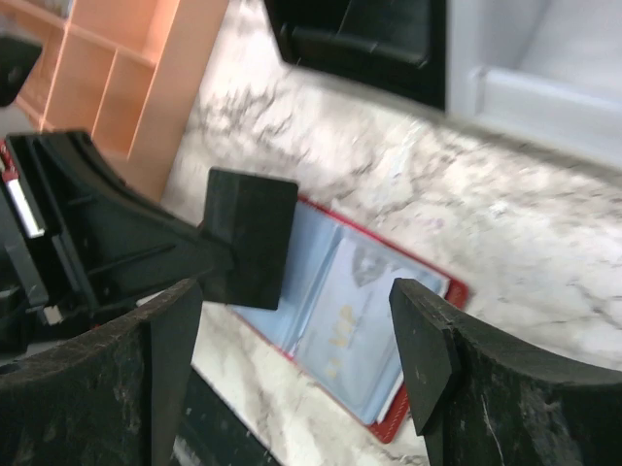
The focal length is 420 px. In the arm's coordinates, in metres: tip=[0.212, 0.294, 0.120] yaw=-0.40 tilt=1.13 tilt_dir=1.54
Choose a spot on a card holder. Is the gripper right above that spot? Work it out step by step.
Card holder: at (328, 327)
Where the gripper would land: (421, 287)
Offset right in the picture ≈ -0.056 m
Offset up in the picture ≈ -0.024 m
Picture right, in the arm's axes = (cos(yaw), sin(yaw)) = (cos(-0.40), sin(-0.40)) = (0.921, -0.389)
Picture up, in the arm's axes = (-sin(yaw), cos(yaw)) = (0.389, 0.921)
Move = offset right × picture right + offset up × picture up = -0.056 × (0.921, -0.389) + (-0.024) × (0.389, 0.921) = (-0.061, 0.000) m
Goal = tip + move = (0.212, 0.294) + (-0.061, 0.000) = (0.151, 0.294) m
Length of the move = √((-0.061)² + 0.000²) = 0.061 m
Lined up (within 0.02 m)? 0.061 ≥ 0.02, so no
